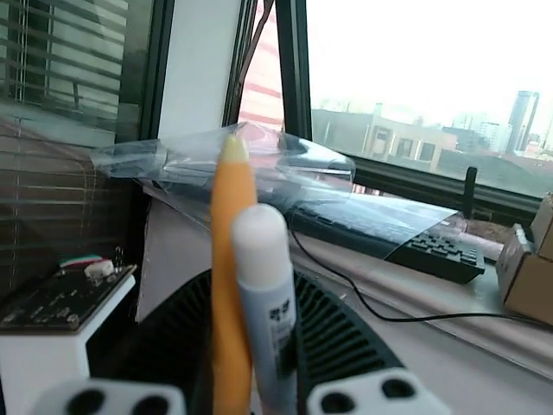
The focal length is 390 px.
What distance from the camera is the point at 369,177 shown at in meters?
0.813

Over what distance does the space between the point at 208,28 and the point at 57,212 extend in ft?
1.498

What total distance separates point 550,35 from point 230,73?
1.916 feet

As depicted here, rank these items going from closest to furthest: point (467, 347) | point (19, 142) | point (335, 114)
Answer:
point (467, 347), point (19, 142), point (335, 114)

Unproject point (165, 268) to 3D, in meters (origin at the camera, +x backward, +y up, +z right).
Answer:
(-0.657, -0.114, -0.182)

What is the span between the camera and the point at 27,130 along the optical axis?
2.013ft

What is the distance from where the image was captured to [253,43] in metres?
0.832

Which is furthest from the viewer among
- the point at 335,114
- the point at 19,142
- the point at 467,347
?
the point at 335,114

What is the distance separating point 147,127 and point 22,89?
207 mm

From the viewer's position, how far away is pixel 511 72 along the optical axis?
2.187 ft

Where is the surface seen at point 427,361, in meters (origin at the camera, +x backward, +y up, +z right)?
(-0.410, -0.168, 0.160)

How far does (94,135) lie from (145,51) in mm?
180

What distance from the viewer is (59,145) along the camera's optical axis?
65.0 cm

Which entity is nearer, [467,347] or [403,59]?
[467,347]

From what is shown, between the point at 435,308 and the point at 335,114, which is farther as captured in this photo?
the point at 335,114

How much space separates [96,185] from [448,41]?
0.681 meters

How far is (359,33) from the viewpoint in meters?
0.794

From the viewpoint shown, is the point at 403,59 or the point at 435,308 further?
the point at 403,59

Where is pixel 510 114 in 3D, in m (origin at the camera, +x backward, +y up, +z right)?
(-0.681, 0.148, 0.409)

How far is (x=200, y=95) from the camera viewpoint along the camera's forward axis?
819 mm

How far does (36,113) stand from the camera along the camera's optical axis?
620 mm

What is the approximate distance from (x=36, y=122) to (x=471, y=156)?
747 millimetres

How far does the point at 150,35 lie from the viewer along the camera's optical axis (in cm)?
72.1
